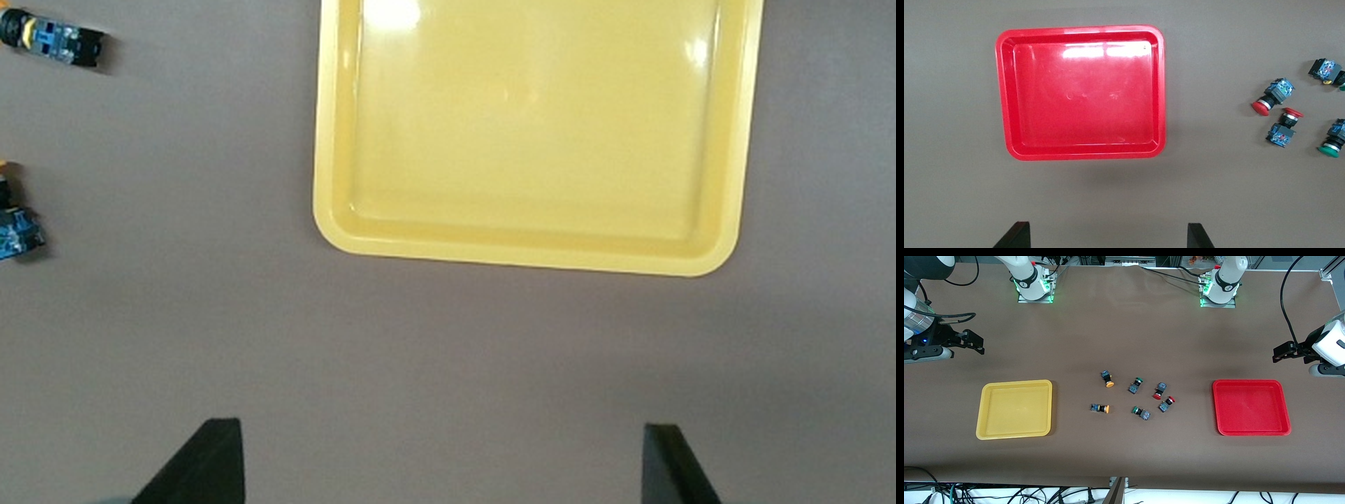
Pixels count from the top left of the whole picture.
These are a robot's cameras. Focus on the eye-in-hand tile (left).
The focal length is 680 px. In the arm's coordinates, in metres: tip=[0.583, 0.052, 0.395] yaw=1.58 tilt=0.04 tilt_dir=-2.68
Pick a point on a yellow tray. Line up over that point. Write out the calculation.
Yellow tray: pixel (538, 90)
Spot straight below the gripper: (485, 223)
Error right in the image: about 0.045 m
Error up in the image: about 0.109 m
Image right, in the arm's axes = (cos(yaw), sin(yaw)) = (cos(1.58), sin(1.58)) = (-0.009, 1.000)
Image up, in the arm's axes = (-sin(yaw), cos(yaw)) = (-1.000, -0.009)
Move = error right * image right + error up * image up = 0.045 * (-0.009, 1.000) + 0.109 * (-1.000, -0.009) = (-0.109, 0.044) m
Target = tip + move = (0.583, 0.052) + (-0.109, 0.044) = (0.474, 0.096) m
Distance to move = sqrt((-0.109)^2 + 0.044^2) = 0.118 m
Lined up before moving (within 0.02 m)? 0.118 >= 0.02, so no
